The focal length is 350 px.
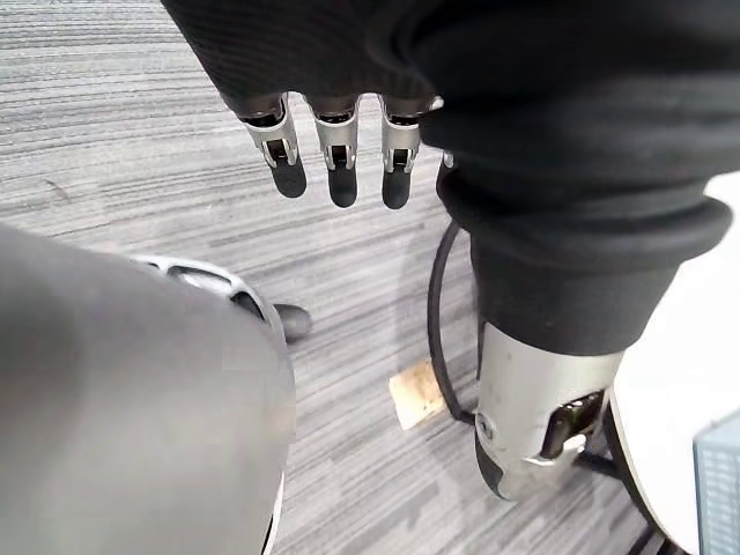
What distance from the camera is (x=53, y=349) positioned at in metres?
0.12

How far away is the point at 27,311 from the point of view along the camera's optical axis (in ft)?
0.37

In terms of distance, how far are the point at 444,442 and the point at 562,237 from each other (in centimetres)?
68.4

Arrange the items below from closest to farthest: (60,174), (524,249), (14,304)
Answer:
(524,249) < (14,304) < (60,174)

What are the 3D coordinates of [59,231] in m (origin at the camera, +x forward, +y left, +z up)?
(0.451, 0.416, 0.072)

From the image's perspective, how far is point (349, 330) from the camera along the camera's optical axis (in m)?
0.61

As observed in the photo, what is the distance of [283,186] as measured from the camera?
7.19 inches

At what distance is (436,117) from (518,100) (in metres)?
0.02

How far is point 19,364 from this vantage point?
10.2 centimetres

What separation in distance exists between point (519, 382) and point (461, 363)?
0.60 meters

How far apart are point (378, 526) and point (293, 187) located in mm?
623

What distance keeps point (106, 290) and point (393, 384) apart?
1.743 ft

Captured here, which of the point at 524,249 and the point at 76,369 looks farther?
the point at 76,369

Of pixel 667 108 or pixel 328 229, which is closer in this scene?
pixel 667 108

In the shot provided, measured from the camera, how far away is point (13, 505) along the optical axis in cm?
9.1

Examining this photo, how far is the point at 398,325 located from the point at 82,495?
551 mm

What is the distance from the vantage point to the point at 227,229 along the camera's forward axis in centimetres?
53.7

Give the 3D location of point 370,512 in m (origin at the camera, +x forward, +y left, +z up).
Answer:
(0.597, 0.018, -0.383)

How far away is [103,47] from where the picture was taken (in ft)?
1.62

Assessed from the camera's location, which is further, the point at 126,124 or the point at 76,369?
the point at 126,124

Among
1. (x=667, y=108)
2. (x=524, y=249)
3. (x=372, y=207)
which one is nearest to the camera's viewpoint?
(x=667, y=108)

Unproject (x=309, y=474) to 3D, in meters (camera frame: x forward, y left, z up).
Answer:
(0.559, 0.115, -0.299)

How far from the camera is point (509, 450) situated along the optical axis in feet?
0.48
